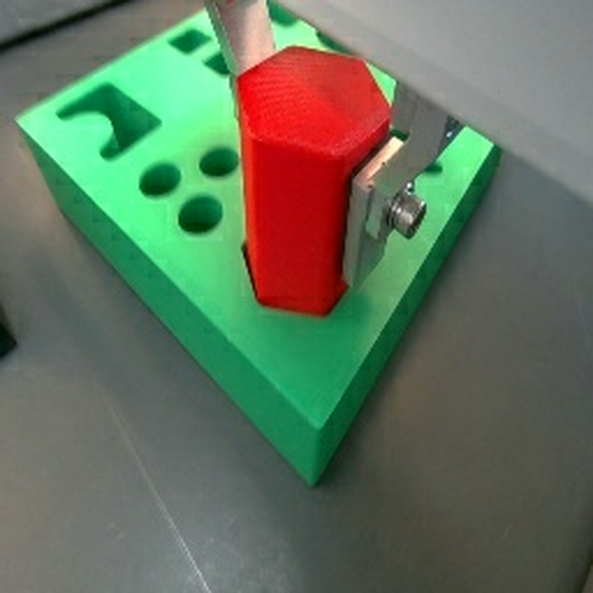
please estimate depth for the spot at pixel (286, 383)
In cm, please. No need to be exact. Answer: 13
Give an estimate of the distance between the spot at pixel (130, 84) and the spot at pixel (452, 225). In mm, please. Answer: 207
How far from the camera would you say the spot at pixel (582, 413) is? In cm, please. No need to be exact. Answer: 18
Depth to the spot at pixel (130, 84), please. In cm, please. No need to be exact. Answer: 23
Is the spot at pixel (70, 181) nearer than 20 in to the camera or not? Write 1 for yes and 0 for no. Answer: 1
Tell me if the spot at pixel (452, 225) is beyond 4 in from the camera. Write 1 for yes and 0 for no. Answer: 1
